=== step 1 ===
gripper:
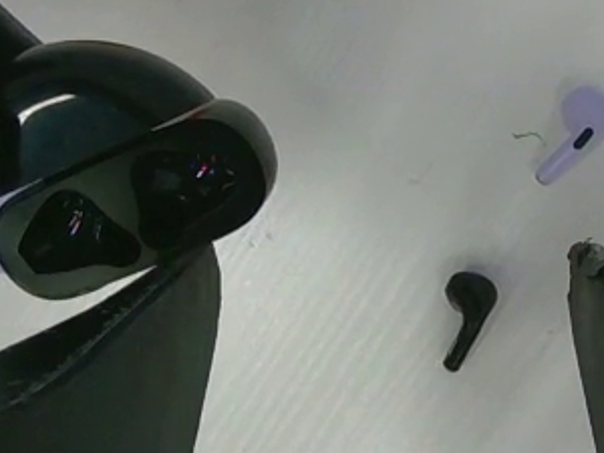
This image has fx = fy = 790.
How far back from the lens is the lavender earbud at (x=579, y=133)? 23.0 centimetres
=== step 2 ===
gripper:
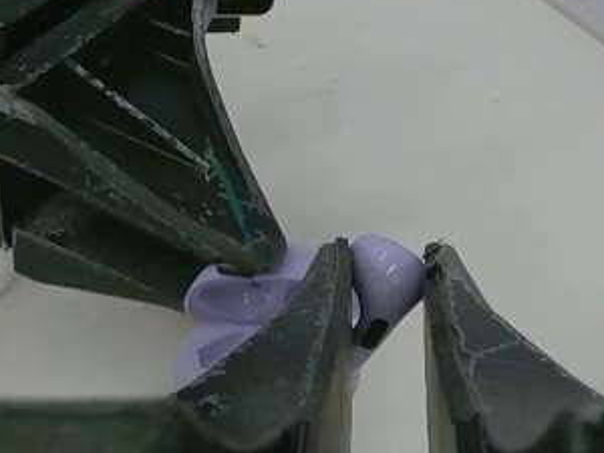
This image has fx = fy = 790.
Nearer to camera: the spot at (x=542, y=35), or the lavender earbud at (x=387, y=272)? the lavender earbud at (x=387, y=272)
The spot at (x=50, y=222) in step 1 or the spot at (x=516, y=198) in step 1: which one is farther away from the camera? the spot at (x=516, y=198) in step 1
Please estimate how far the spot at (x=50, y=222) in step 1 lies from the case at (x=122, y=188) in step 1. 1.4 centimetres
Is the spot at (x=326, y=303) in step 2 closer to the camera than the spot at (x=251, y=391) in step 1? yes
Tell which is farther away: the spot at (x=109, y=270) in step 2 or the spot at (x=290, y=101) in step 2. the spot at (x=290, y=101) in step 2
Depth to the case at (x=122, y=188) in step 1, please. 11.7 centimetres
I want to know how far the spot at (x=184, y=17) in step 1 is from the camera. 26.5 centimetres
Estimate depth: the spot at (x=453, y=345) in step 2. 9.5 centimetres
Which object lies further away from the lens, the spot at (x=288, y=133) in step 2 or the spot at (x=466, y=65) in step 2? the spot at (x=466, y=65) in step 2
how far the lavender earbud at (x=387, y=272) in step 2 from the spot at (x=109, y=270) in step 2 10.9 centimetres
